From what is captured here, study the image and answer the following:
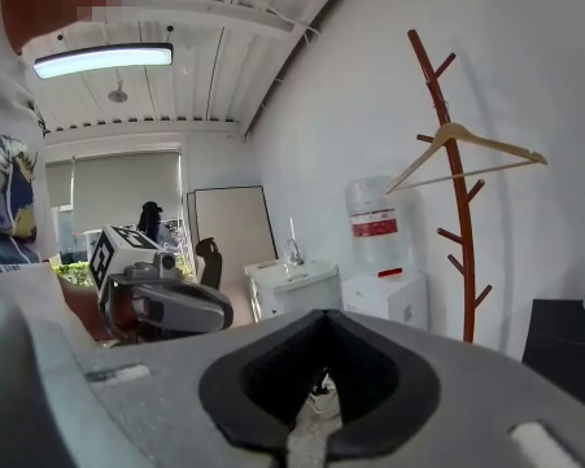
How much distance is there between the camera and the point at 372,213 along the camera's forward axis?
74.1cm

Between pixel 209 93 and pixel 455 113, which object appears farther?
pixel 209 93

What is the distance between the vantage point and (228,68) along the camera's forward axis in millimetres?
1684

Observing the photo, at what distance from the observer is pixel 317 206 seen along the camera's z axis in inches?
59.18

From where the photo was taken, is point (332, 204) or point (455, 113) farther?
point (332, 204)

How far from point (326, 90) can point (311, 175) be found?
2.165ft

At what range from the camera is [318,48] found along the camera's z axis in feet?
3.797

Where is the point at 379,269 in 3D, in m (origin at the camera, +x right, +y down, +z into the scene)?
(0.359, 0.153, 0.768)

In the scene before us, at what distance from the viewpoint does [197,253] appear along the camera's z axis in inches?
72.68

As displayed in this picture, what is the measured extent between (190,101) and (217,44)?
3.328 ft

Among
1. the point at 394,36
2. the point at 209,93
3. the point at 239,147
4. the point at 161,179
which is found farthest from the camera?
the point at 239,147

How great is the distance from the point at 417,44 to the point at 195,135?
3.055 metres

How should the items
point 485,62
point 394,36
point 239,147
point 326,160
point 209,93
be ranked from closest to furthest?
point 485,62, point 394,36, point 326,160, point 209,93, point 239,147

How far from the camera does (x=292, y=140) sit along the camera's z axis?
1713mm

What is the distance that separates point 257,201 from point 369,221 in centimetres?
198.1

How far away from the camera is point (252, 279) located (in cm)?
175.2

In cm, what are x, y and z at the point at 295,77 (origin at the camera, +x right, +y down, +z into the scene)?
(-2.6, -147.5, 152.9)

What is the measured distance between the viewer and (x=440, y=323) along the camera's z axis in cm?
72.5

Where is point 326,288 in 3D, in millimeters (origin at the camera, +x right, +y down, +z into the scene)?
(229, 387, 1355)

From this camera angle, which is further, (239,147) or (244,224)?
(239,147)

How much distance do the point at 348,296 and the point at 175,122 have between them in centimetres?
317.7

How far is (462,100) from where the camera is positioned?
462mm

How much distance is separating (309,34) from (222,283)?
8.690ft
